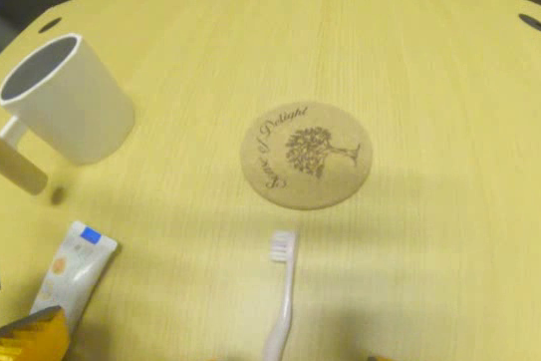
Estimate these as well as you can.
> Is more or less of the white toothpaste tube found on the photo's right half than on its left half?
less
> If x were measured leftward from the right edge, which of the white toothpaste tube and the image centre would have the higher x, the object or the centre?
the object
